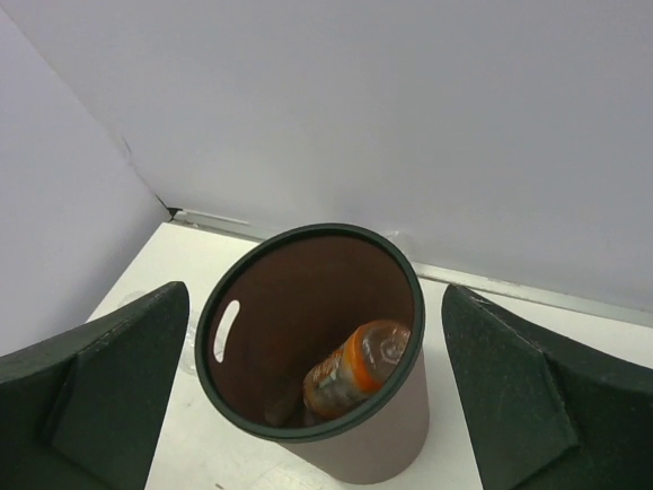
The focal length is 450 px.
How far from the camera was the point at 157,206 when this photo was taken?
0.91m

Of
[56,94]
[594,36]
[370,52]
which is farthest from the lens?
[56,94]

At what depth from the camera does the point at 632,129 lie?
37.3cm

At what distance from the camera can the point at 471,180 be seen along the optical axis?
1.637 ft

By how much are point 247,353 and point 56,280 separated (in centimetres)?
50.2

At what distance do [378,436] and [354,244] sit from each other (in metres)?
0.17

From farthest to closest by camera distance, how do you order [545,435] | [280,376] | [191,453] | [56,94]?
[56,94]
[191,453]
[280,376]
[545,435]

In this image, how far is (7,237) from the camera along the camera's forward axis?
2.210ft

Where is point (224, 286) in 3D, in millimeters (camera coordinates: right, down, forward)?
(-94, 38, 411)

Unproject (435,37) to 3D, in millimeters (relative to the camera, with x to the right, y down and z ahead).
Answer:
(95, -180, 383)

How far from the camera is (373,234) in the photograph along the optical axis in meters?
0.39

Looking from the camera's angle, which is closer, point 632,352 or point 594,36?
point 594,36

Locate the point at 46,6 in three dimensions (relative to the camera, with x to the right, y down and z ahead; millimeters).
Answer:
(-369, -314, 571)

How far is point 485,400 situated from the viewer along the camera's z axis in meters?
0.11

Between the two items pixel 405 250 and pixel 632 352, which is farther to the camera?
pixel 405 250

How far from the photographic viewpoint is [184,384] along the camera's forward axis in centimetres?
64.0

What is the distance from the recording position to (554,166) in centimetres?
43.6

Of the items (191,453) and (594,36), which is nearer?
(594,36)

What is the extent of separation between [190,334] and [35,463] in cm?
64.7

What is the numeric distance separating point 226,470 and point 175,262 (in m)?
0.39

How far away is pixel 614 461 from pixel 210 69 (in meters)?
0.56

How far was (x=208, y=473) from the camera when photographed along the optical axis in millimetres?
551

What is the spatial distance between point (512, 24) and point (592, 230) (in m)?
0.25
